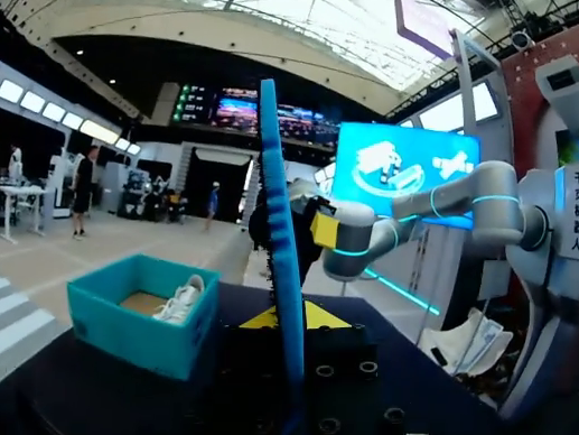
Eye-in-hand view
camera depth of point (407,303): 327 centimeters
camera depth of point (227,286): 98 centimeters
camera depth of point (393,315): 281 centimeters
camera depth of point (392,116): 580 centimeters
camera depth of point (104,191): 551 centimeters
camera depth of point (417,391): 38 centimeters
